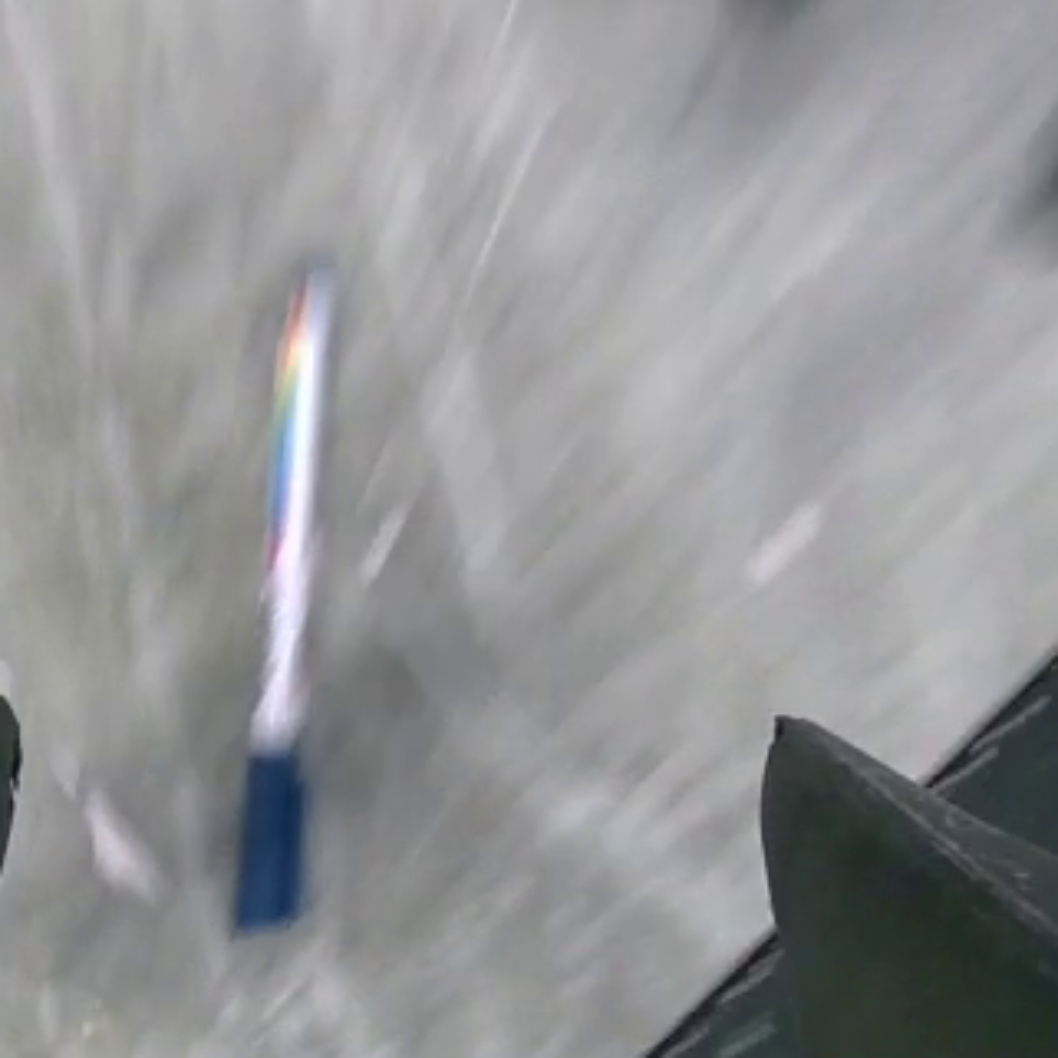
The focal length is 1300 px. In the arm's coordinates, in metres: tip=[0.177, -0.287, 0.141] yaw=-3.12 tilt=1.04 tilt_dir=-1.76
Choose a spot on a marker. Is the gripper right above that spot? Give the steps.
Marker: pixel (271, 825)
Going straight down, the gripper lands at: (201, 738)
Gap right in the image ≈ 0.016 m
Gap up in the image ≈ -0.018 m
Image right, in the arm's axes = (cos(yaw), sin(yaw)) = (cos(-3.12), sin(-3.12)) = (-1.000, -0.022)
Image up, in the arm's axes = (-sin(yaw), cos(yaw)) = (0.022, -1.000)
Move = gap right × image right + gap up × image up = 0.016 × (-1.000, -0.022) + (-0.018) × (0.022, -1.000) = (-0.016, 0.018) m
Target = tip + move = (0.177, -0.287) + (-0.016, 0.018) = (0.161, -0.269) m
Distance to move = √((-0.016)² + 0.018²) = 0.024 m
Lined up (within 0.02 m)? 0.024 ≥ 0.02, so no
